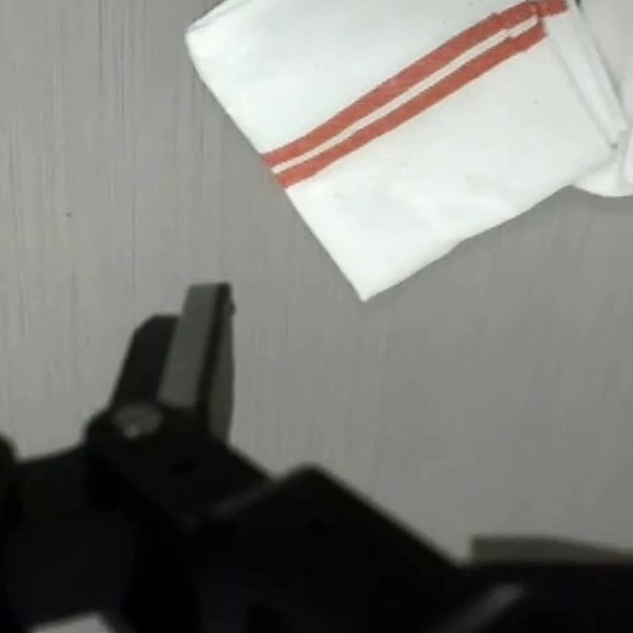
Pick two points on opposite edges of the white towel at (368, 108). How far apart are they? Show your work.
Actual size ≈ 14.2 cm
Edges: (267, 164), (539, 16)
Apparent size = √((539 - 267)² + (164 - 16)²) = 310 px
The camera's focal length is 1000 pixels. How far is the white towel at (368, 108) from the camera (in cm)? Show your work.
Depth = focal length · actual size / apparent size = 1000 · 14.2 / 310 = 45.8 cm
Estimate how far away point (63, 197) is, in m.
0.472
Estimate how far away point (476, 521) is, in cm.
62.1
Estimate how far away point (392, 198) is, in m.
0.484
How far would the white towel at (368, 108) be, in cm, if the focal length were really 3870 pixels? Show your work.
Depth = focal length · actual size / apparent size = 3870 · 14.2 / 310 = 177.3 cm
